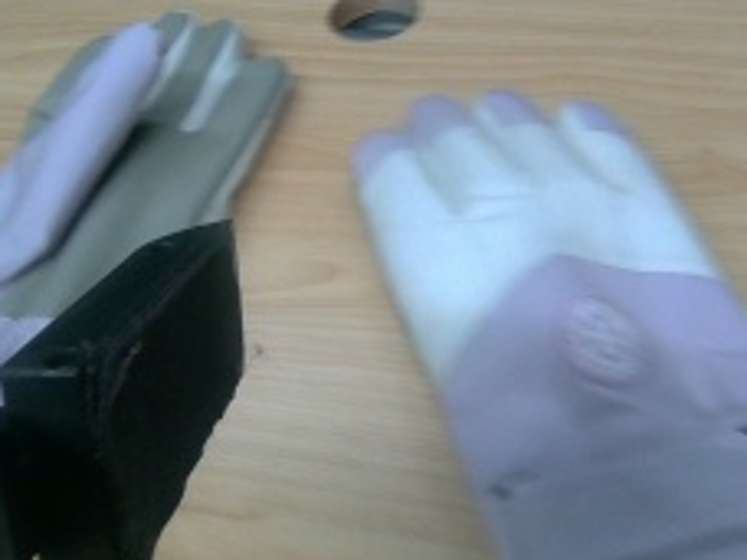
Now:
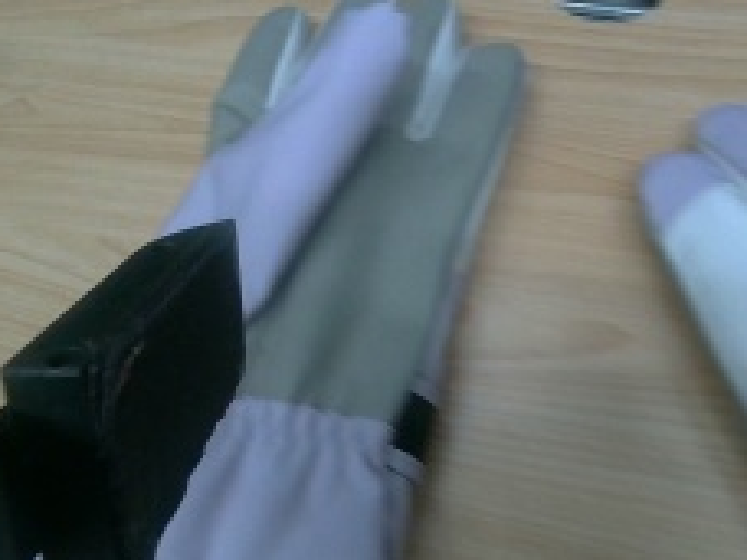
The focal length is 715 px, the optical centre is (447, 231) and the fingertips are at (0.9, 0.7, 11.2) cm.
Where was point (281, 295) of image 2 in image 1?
[58, 251]
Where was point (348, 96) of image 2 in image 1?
[108, 97]
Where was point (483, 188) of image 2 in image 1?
[236, 166]
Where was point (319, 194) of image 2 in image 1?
[86, 174]
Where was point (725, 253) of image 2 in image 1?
[397, 200]
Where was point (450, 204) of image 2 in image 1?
[204, 179]
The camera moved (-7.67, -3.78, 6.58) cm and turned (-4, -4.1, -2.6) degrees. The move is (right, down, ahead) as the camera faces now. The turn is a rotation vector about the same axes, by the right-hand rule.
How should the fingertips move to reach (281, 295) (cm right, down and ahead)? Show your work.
Same point in image 1: (58, 251)
Lens distortion: small
Corrected for the turn = (58, 251) rotated by (4, 4.1, 2.6) degrees = (122, 185)
Shift in x = 122 - 281 = -159 px
Pixels from centre = 122 - 447 = -325 px
Depth = (focal length * move right - pixels from centre * move ahead) / shift = (715 * (-7.67) - (-325) * 6.58) / (-159) = (-5484.05 - (-2138.5)) / (-159) = -3345.55 / (-159) = 21.0 cm
Right of the camera = (x - centre x) * depth / focal length = (281 - 447) * 21.0 / 715 = -4.9 cm
Down from the camera = (y - centre y) * depth / focal length = (295 - 231) * 21.0 / 715 = 1.9 cm
Offset = (right, down, depth) - fingertips = (-4.9, 1.9, 21.0) - (0.9, 0.7, 11.2) = (-5.8, 1.2, 9.8) cm
Between the fingers? no
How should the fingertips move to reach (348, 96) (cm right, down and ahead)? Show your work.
Same point in image 1: (108, 97)
Lens distortion: small
Corrected for the turn = (108, 97) rotated by (4, 4.1, 2.6) degrees = (171, 35)
Shift in x = 171 - 348 = -177 px
Pixels from centre = 171 - 447 = -276 px
Depth = (focal length * move right - pixels from centre * move ahead) / shift = (715 * (-7.67) - (-276) * 6.58) / (-177) = (-5484.05 - (-1816.08)) / (-177) = -3667.97 / (-177) = 20.7 cm
Right of the camera = (x - centre x) * depth / focal length = (348 - 447) * 20.7 / 715 = -2.9 cm
Down from the camera = (y - centre y) * depth / focal length = (96 - 231) * 20.7 / 715 = -3.9 cm
Offset = (right, down, depth) - fingertips = (-2.9, -3.9, 20.7) - (0.9, 0.7, 11.2) = (-3.8, -4.6, 9.5) cm
Between the fingers? no
